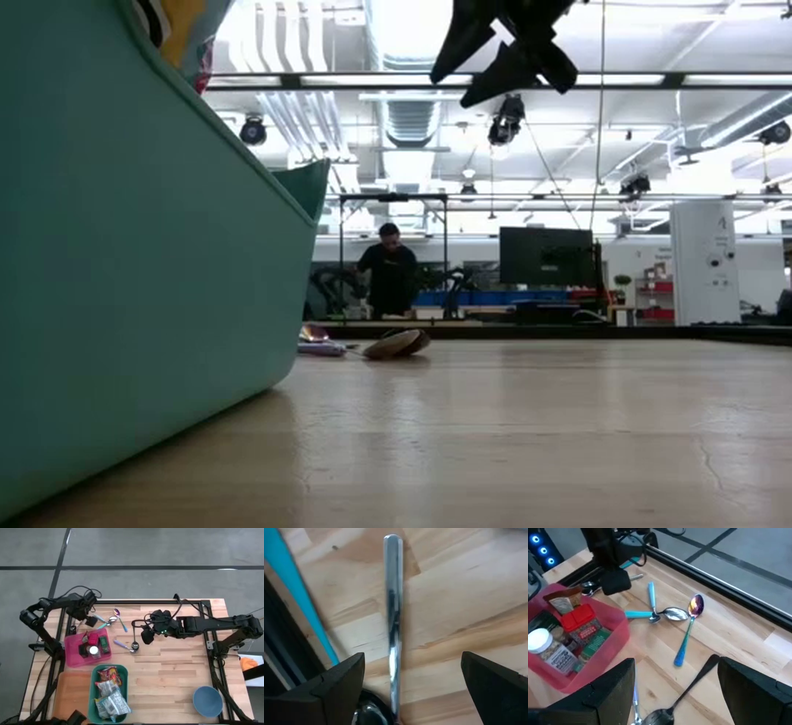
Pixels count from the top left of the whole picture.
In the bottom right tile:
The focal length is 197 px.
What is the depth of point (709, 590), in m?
0.481
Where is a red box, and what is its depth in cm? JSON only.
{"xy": [577, 620], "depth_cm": 37.6}
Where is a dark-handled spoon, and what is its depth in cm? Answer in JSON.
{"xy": [657, 720], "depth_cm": 31.7}
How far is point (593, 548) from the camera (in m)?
0.388
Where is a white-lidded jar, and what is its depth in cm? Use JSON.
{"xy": [538, 640], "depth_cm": 32.7}
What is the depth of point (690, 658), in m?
0.388
